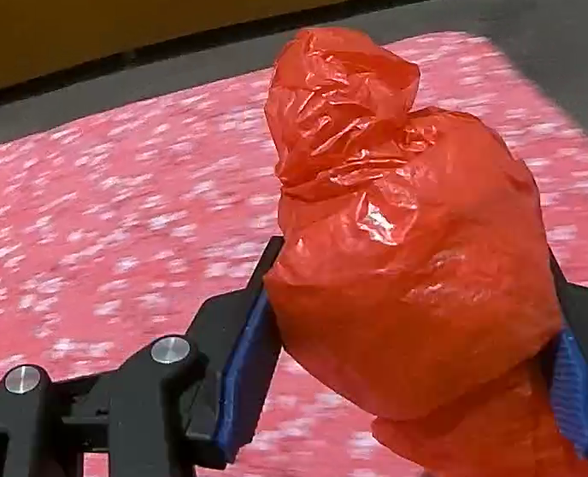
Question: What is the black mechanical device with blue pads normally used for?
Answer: Gripping and lifting objects

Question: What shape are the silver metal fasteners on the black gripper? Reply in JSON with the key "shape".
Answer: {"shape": "round"}

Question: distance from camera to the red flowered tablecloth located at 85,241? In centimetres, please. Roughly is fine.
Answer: 34 cm

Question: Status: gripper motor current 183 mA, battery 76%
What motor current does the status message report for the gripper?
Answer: The gripper motor current is reported as 183 mA.

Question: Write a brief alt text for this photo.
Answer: Gripper holding a shiny wrapped bundle

